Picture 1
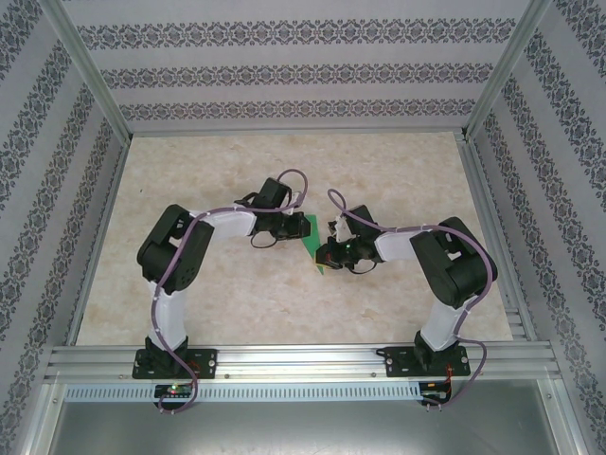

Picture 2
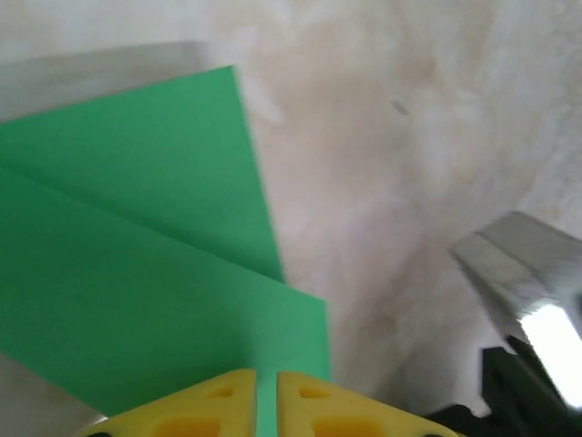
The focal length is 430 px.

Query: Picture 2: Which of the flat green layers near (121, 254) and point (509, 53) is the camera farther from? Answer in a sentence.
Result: It would be point (509, 53).
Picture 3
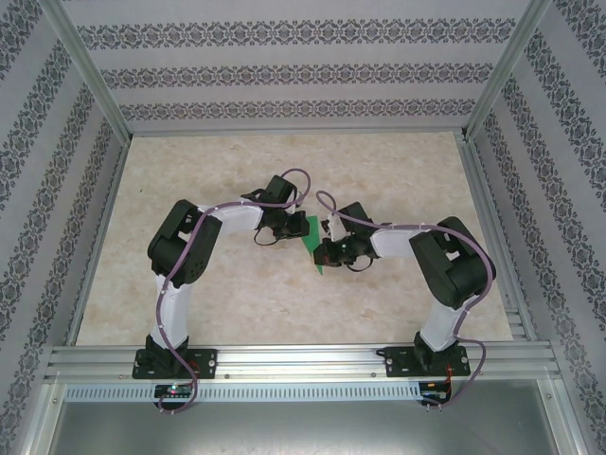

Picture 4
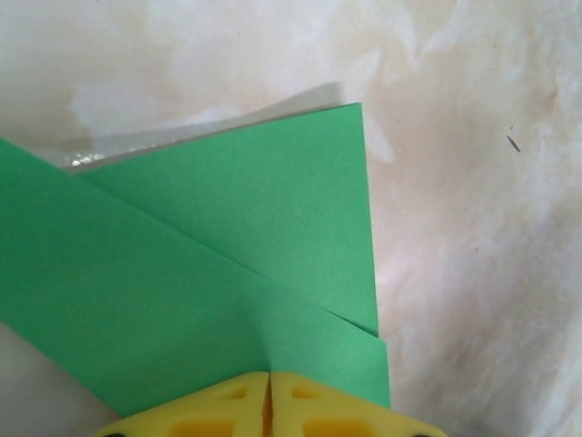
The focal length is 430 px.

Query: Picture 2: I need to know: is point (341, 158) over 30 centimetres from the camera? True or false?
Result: false
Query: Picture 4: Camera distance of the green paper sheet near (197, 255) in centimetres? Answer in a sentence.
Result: It's roughly 7.5 centimetres from the lens.
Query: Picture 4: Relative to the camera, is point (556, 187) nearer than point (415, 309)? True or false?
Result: false
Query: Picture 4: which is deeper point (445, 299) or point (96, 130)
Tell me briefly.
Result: Point (445, 299), I'd say.
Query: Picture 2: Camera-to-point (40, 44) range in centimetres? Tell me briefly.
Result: Approximately 7.8 centimetres.
